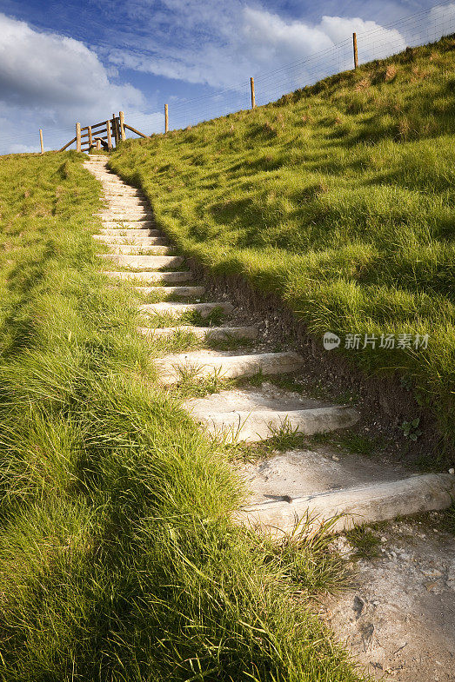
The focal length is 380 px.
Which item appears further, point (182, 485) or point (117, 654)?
point (182, 485)

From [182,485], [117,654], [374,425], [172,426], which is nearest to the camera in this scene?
[117,654]

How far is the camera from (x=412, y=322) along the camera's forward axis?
2.73 metres

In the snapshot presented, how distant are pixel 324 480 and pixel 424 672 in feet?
3.33

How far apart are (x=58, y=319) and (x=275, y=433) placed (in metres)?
2.24

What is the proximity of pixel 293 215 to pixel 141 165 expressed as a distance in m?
10.2

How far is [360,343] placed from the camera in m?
2.90

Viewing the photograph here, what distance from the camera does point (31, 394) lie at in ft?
8.18

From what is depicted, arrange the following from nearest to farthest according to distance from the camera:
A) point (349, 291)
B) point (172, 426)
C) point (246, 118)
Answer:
point (172, 426) → point (349, 291) → point (246, 118)

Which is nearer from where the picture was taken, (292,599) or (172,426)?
(292,599)

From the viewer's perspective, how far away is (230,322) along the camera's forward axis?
4894 mm

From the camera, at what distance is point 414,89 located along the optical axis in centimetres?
756

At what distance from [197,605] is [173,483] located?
1.81 ft

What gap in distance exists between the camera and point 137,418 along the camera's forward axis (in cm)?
222

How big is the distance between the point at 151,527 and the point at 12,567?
567 mm

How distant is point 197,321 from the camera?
4891 millimetres

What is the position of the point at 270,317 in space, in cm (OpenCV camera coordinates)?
(49, -27, 442)

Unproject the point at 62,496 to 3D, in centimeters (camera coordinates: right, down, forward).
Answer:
(-84, 79, 195)

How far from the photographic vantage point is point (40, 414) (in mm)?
2366

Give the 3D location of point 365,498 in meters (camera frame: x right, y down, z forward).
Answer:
(0.73, 0.84, 2.04)

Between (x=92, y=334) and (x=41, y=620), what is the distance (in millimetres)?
2192

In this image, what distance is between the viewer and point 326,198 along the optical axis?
16.8 feet

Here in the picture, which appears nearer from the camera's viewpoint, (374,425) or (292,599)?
(292,599)
